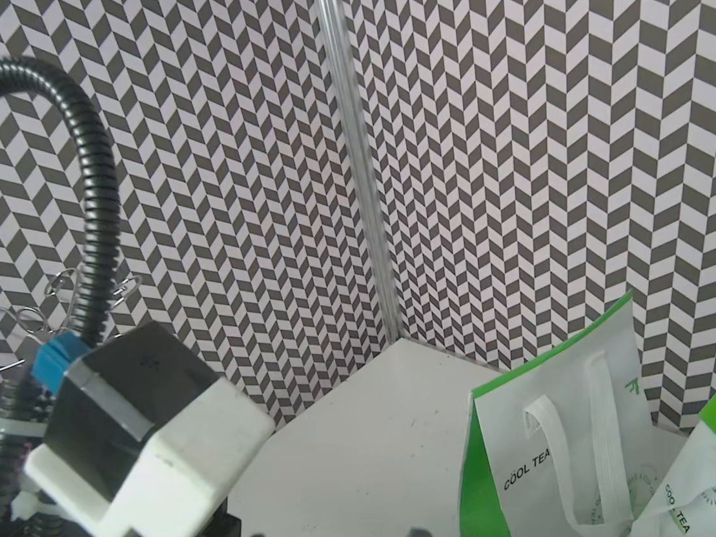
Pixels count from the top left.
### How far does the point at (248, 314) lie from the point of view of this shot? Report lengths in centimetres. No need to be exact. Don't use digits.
seventy-three centimetres

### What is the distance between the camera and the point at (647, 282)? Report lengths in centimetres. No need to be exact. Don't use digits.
fifty-seven centimetres

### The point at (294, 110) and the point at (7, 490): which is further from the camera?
the point at (294, 110)

